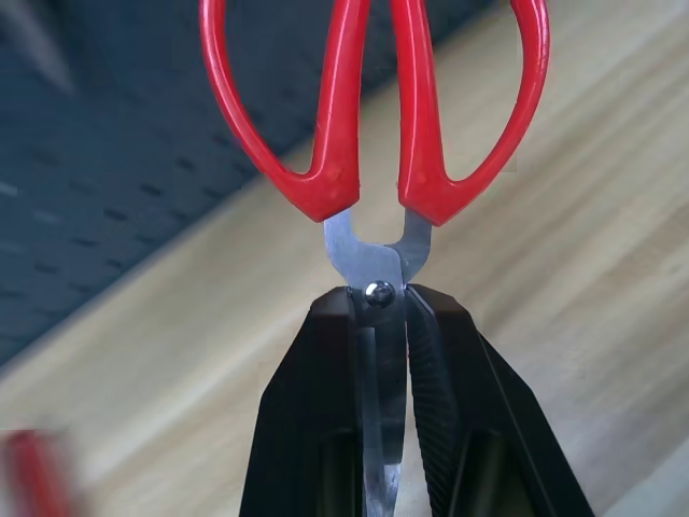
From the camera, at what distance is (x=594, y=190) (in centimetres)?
20.9

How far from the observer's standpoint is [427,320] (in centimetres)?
8.1

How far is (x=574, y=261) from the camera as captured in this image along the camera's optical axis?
19.6 centimetres

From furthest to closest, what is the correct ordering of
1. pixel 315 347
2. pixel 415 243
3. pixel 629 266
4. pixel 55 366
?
pixel 55 366, pixel 629 266, pixel 415 243, pixel 315 347

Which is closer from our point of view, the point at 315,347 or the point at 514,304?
the point at 315,347

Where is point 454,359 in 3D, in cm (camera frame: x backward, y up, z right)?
(-7.0, -1.6, 1.8)

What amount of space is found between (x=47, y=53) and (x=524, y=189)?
0.238 meters

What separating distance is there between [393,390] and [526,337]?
116 millimetres

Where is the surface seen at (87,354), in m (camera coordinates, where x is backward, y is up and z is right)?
(-0.278, -0.064, -0.172)

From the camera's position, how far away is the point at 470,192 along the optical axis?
0.090 metres

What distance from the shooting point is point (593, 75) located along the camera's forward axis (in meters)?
0.239

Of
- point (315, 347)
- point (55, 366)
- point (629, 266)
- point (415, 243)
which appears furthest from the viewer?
point (55, 366)

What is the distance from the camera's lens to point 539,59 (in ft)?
0.283

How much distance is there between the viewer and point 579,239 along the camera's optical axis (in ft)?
0.656

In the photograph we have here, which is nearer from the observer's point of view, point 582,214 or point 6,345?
point 582,214

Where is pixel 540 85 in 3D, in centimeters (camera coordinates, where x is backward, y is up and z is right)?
(-8.8, 3.7, 4.1)

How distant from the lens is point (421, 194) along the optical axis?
87 millimetres

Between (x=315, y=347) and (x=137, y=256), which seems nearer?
(x=315, y=347)

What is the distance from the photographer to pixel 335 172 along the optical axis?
3.36 inches

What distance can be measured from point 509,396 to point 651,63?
10.07 inches

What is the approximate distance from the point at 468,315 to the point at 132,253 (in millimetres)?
266

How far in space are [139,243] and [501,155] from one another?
25.9cm

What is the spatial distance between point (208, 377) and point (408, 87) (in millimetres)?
213
